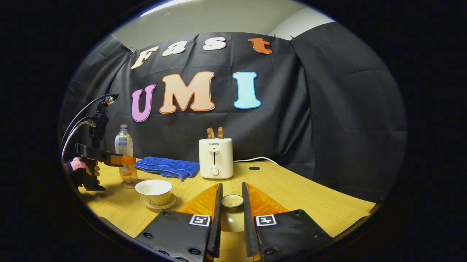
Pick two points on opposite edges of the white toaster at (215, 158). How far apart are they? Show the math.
Real size ≈ 12.6 cm
Edge pixels: (199, 159), (232, 158)
Size in the image = √((232 - 199)² + (159 - 158)²) = 33 px
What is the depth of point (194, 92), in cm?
72.4
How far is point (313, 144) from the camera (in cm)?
61.6
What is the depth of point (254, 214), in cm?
7.3
